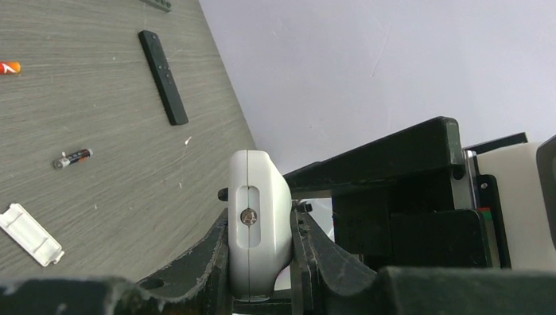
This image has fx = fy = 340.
Q1. is the grey wood-grain tabletop at x=96, y=27 further away than 80 cm from cam
A1. No

Q2. How far does the camera sit from the surface at x=409, y=210, in cm? A rough figure will do.
A2. 18 cm

Q3. Report the point-to-point distance between the surface at x=353, y=279 and the grey wood-grain tabletop at x=96, y=27. Report lengths in cm. A rough figure will do.
A3. 49 cm

Q4. Check: the surface at x=309, y=79 nearer than 55 cm to camera?
A4. No

Q5. Work out how far the slim black remote at x=162, y=76 is from the camera's viewpoint. Report lengths in cm. A rough figure will do.
A5. 53 cm

Q6. What's the depth to the white plastic battery cover at x=29, y=234, in cm? A rough figure will do.
A6. 29 cm

Q7. How far from the camera would you say the surface at x=353, y=279 is, in cm? A rough figure will do.
A7. 7 cm

